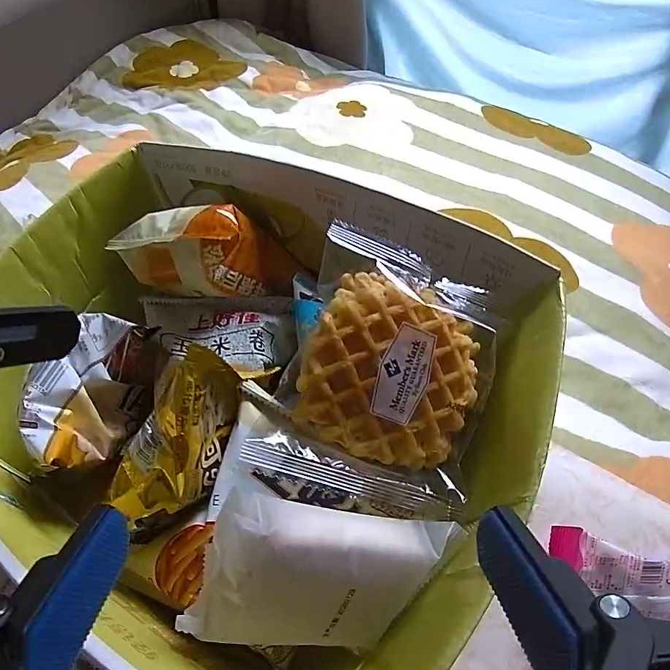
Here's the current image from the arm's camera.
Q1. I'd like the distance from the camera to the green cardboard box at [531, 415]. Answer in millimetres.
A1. 168 millimetres

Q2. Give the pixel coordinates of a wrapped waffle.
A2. [386, 370]

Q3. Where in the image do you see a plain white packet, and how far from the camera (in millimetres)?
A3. [319, 576], 161 millimetres

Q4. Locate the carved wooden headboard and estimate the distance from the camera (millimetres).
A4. carved wooden headboard not found

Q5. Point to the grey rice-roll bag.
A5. [224, 338]

